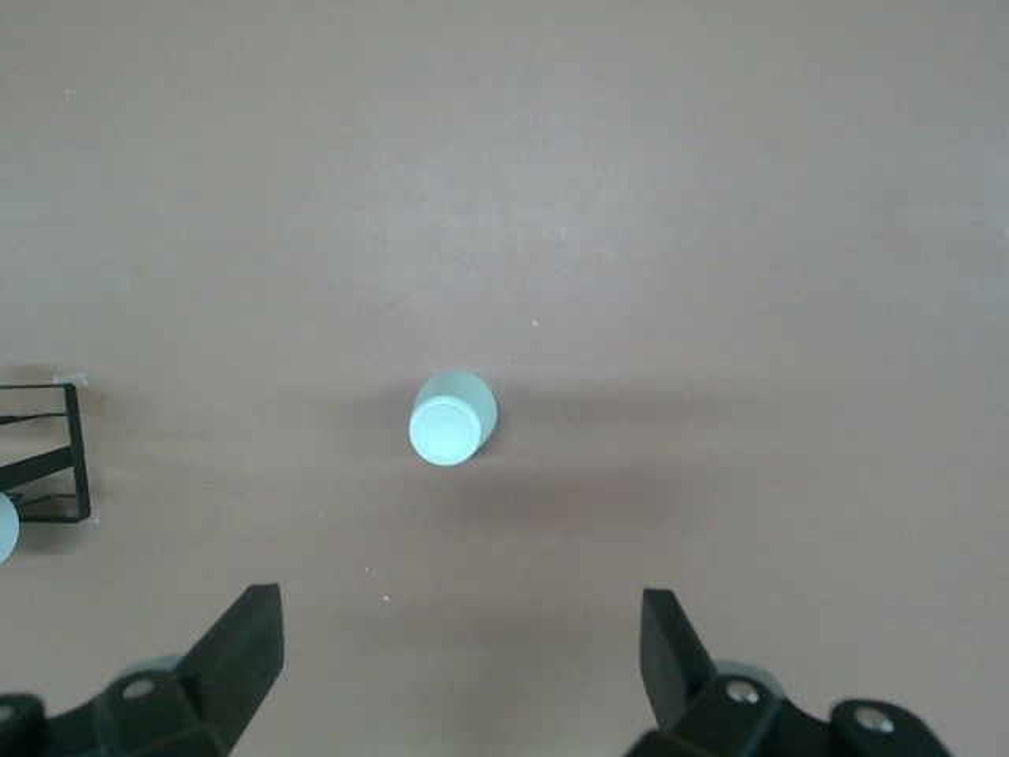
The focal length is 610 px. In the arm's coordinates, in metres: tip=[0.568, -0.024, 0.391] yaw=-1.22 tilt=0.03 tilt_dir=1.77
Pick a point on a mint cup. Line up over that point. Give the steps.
Mint cup: pixel (453, 418)
Where the gripper would land: (505, 398)
Offset right in the image ~ -0.038 m
Offset up in the image ~ -0.003 m
Image right, in the arm's axes = (cos(yaw), sin(yaw)) = (cos(-1.22), sin(-1.22)) = (0.344, -0.939)
Image up, in the arm's axes = (-sin(yaw), cos(yaw)) = (0.939, 0.344)
Move = offset right * image right + offset up * image up = -0.038 * (0.344, -0.939) + (-0.003) * (0.939, 0.344) = (-0.016, 0.035) m
New position = tip + move = (0.568, -0.024) + (-0.016, 0.035) = (0.552, 0.011) m
Length of the move = sqrt((-0.016)**2 + 0.035**2) = 0.038 m
Lined up to begin with (within 0.02 m)? 0.038 >= 0.02, so no
